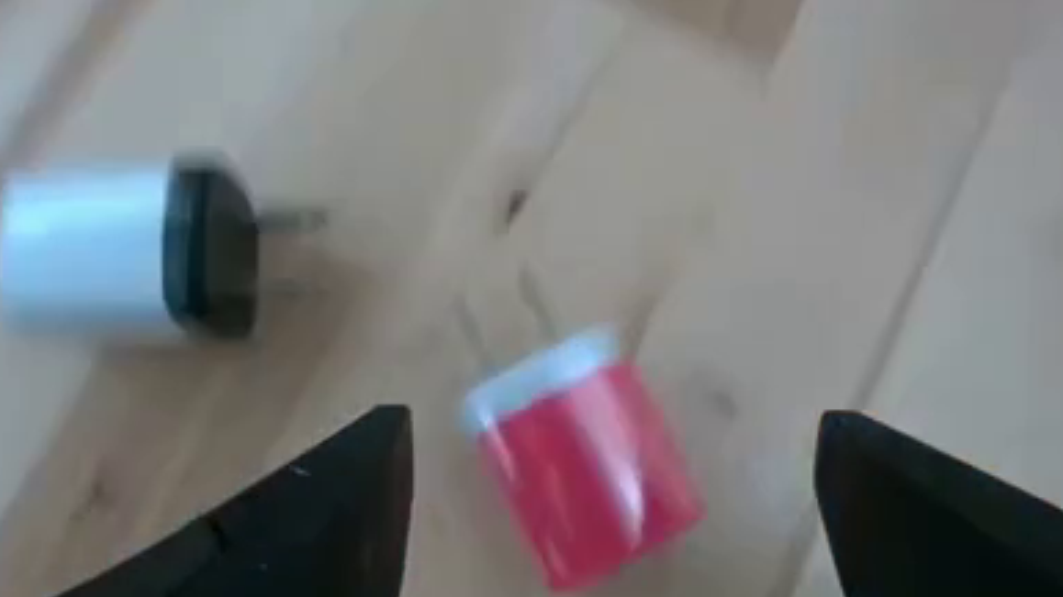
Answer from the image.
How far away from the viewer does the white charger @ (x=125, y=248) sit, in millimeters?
It's about 145 mm away.
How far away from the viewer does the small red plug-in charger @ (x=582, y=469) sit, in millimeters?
It's about 136 mm away.
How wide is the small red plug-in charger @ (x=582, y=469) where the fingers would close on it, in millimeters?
Around 27 mm across.
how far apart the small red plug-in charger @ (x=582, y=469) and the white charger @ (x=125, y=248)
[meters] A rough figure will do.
I get 0.08 m.
